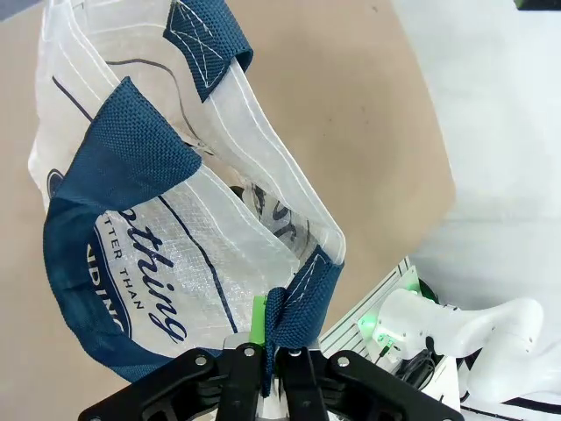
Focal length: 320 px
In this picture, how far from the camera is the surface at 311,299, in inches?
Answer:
~4.5 inches
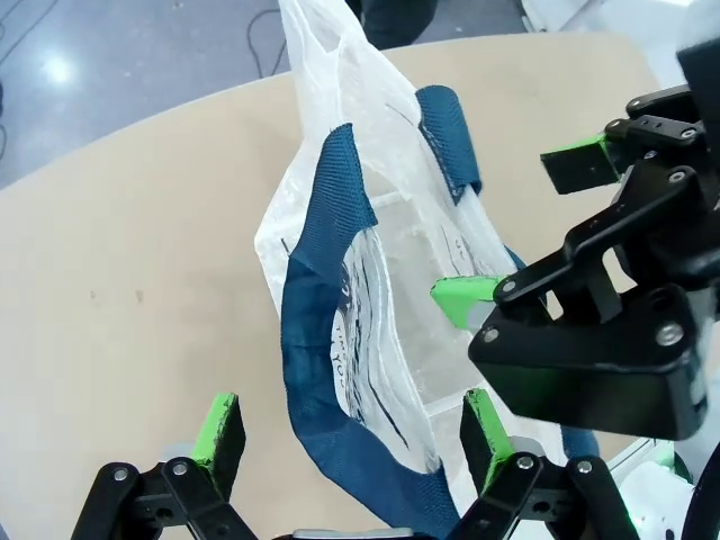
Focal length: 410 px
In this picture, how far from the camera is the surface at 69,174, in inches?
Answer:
~14.4 inches
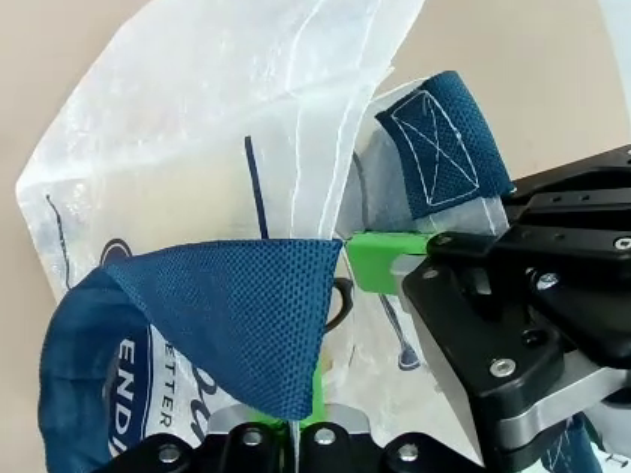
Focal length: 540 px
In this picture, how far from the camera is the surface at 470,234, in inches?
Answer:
~6.1 inches
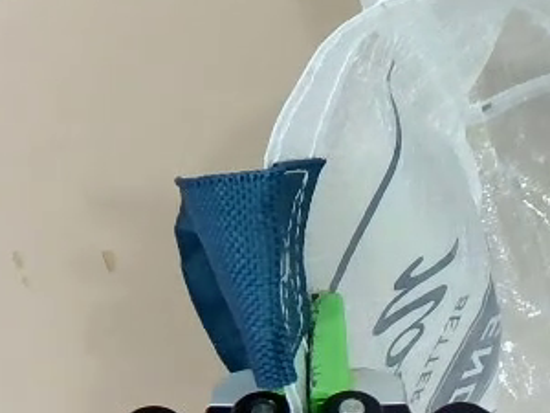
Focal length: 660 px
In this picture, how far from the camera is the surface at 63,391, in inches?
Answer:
~15.0 inches
